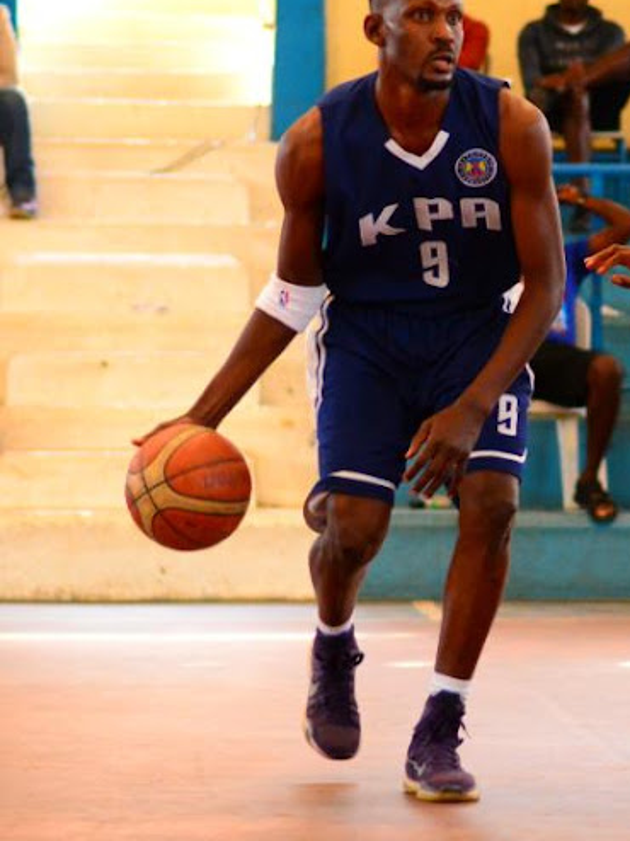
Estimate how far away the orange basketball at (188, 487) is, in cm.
507.4
